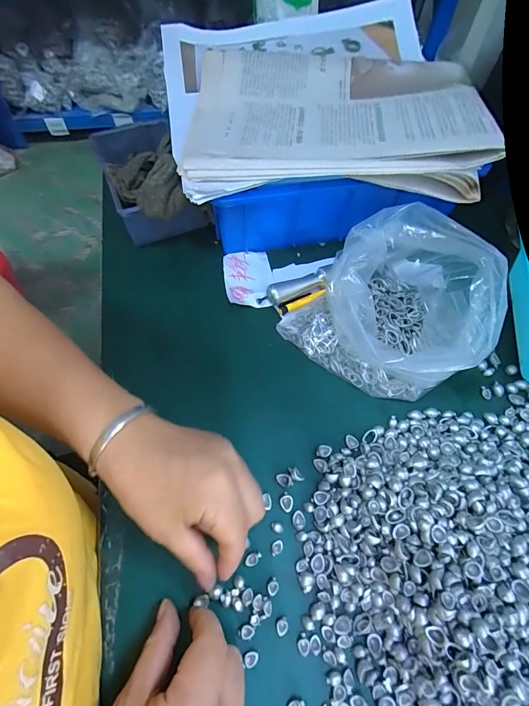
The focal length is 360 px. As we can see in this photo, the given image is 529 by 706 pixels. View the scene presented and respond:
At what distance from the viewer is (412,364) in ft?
1.041

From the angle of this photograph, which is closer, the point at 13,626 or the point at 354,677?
the point at 13,626

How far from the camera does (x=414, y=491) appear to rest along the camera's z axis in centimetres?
26.7

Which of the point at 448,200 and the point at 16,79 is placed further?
the point at 16,79

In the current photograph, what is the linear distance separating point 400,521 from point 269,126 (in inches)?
14.42

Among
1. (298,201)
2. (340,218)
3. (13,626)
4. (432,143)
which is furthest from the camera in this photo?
(340,218)

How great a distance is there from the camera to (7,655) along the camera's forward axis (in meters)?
0.145

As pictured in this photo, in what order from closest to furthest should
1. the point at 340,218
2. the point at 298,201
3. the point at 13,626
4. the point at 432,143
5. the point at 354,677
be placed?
the point at 13,626 → the point at 354,677 → the point at 432,143 → the point at 298,201 → the point at 340,218

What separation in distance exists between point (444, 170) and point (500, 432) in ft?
0.761

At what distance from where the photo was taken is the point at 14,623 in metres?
0.147

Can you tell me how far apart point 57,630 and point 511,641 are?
0.854 feet

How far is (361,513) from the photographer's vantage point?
269 millimetres

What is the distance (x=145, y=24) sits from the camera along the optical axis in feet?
5.156

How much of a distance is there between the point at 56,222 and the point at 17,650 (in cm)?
176.3

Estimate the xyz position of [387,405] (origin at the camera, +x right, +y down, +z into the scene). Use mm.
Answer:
(111, 47, 325)

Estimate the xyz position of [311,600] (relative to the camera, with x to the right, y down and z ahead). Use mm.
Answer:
(33, 175, 254)

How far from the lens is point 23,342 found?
0.256 meters

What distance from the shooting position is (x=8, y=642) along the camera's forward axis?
145 millimetres

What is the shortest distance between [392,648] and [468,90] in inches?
18.74

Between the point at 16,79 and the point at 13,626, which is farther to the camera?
the point at 16,79

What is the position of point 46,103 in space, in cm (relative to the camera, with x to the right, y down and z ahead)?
(-107.6, -123.0, 177.9)

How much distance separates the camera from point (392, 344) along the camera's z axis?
0.331m

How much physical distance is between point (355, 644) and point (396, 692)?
0.033m
